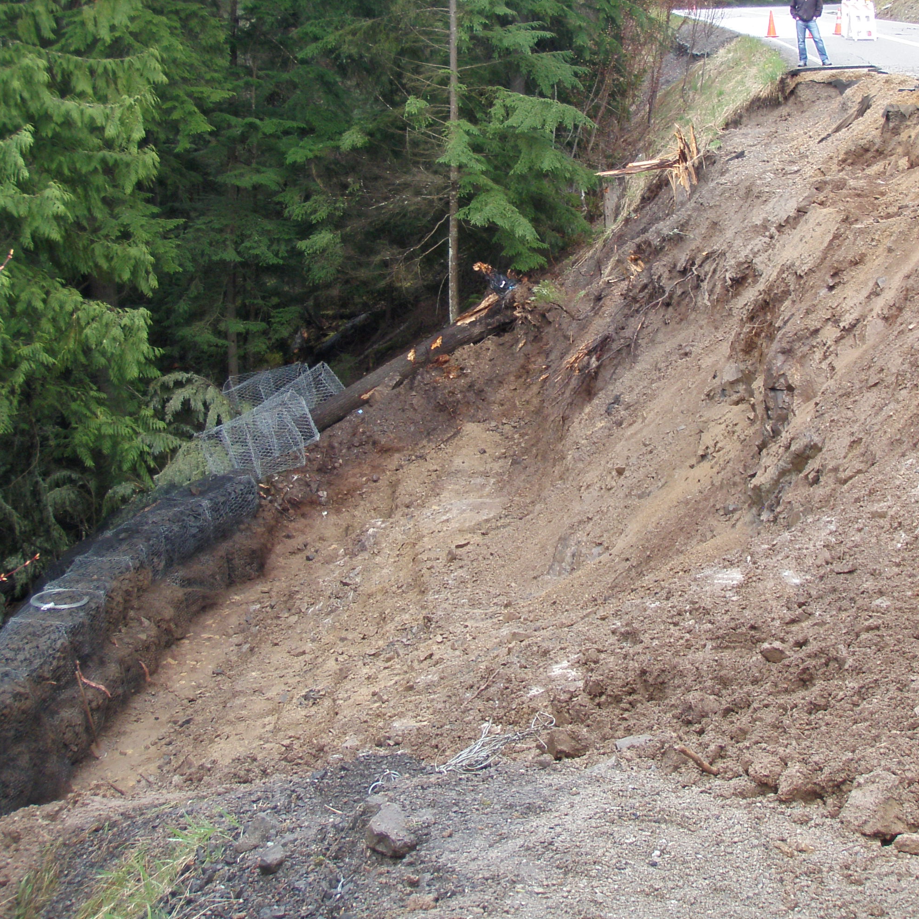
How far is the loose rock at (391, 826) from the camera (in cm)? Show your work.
Endpoints: (391, 802), (391, 858)
Real span ~ 23.3 cm
Apparent span = 858 - 802 = 56 px
Focal length ~ 1090 px
Depth = focal length * real span / apparent span = 1090 * 23.3 / 56 = 453.5 cm
